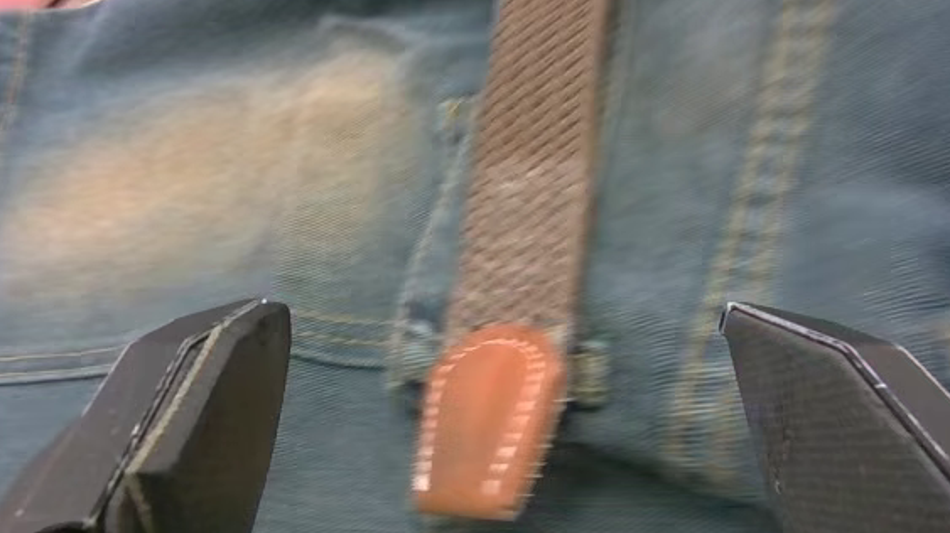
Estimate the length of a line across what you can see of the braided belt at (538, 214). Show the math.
Physical span ≈ 2.7 cm
Endpoints: (466, 206), (588, 221)
Span in the image = √((588 − 466)² + (221 − 206)²) = 123 px
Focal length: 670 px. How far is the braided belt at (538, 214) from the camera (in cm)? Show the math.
Depth = focal length × physical span ÷ span in the image = 670 × 2.7 ÷ 123 = 14.7 cm
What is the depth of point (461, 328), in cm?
13.1
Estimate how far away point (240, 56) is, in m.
0.229
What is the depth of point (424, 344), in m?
0.144
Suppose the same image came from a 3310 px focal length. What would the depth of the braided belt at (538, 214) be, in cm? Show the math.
Depth = focal length × physical span ÷ span in the image = 3310 × 2.7 ÷ 123 = 72.7 cm
